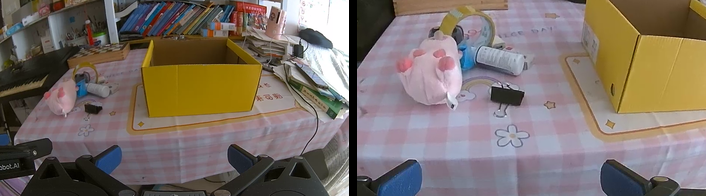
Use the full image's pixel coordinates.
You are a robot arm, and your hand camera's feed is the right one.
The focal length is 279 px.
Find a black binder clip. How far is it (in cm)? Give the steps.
Location: (507, 95)
Edges: (490, 99), (522, 99)
Apparent size = 522 − 490 = 32 px
Physical size ≈ 4.2 cm
Depth = focal length × physical size / apparent size = 279 × 4.2 / 32 = 36.6 cm
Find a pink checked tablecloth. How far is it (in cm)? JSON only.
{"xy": [454, 142], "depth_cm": 31.2}
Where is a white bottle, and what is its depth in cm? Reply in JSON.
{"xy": [499, 60], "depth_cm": 40.5}
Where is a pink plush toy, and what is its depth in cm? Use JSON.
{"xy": [431, 72], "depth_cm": 32.4}
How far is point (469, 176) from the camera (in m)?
0.310
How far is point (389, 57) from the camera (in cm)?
46.8
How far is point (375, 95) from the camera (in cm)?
38.1
